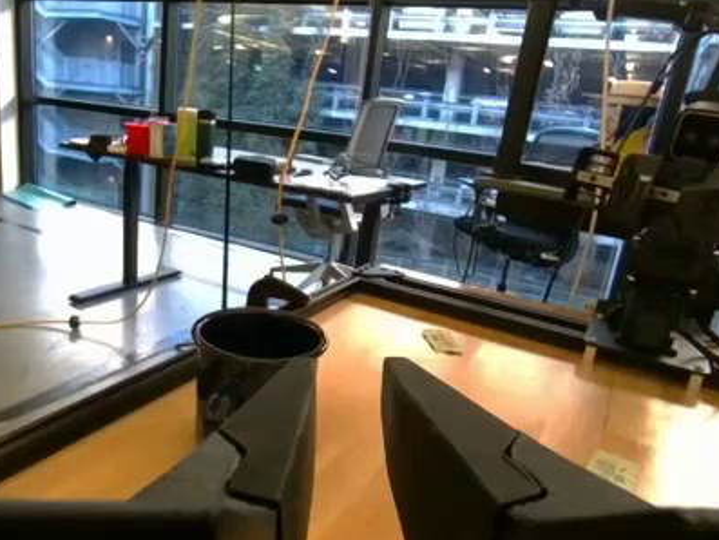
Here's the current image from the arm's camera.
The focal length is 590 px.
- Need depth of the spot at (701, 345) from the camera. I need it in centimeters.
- Its depth is about 71.2 cm.
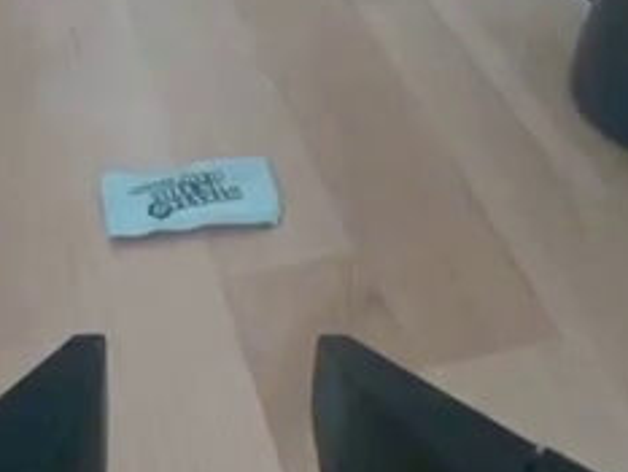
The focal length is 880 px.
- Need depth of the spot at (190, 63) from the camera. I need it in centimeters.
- Its depth is about 36.2 cm.
